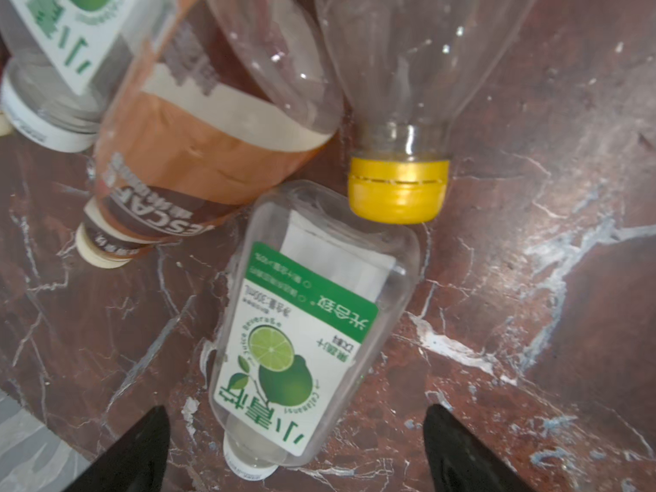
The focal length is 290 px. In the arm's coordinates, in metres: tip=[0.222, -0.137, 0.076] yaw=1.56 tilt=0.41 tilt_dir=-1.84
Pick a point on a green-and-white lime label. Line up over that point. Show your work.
Green-and-white lime label: at (302, 341)
Where the gripper would land: (321, 367)
Error right in the picture ≈ -0.008 m
Error up in the picture ≈ 0.010 m
Picture right, in the arm's axes = (cos(yaw), sin(yaw)) = (cos(1.56), sin(1.56)) = (0.011, 1.000)
Picture up, in the arm's axes = (-sin(yaw), cos(yaw)) = (-1.000, 0.011)
Move = error right × picture right + error up × picture up = -0.008 × (0.011, 1.000) + 0.010 × (-1.000, 0.011) = (-0.010, -0.008) m
New position = tip + move = (0.222, -0.137) + (-0.010, -0.008) = (0.212, -0.145) m
Length of the move = √((-0.010)² + (-0.008)²) = 0.013 m
Already lined up (within 0.02 m)? 0.013 < 0.02, so yes
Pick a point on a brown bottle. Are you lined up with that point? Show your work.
Brown bottle: at (177, 179)
Where the gripper would land: (321, 367)
Error right in the picture ≈ -0.044 m
Error up in the picture ≈ 0.071 m
Picture right, in the arm's axes = (cos(yaw), sin(yaw)) = (cos(1.56), sin(1.56)) = (0.011, 1.000)
Picture up, in the arm's axes = (-sin(yaw), cos(yaw)) = (-1.000, 0.011)
Move = error right × picture right + error up × picture up = -0.044 × (0.011, 1.000) + 0.071 × (-1.000, 0.011) = (-0.071, -0.043) m
New position = tip + move = (0.222, -0.137) + (-0.071, -0.043) = (0.151, -0.180) m
Length of the move = √((-0.071)² + (-0.043)²) = 0.083 m
Lined up (within 0.02 m)? 0.083 ≥ 0.02, so no
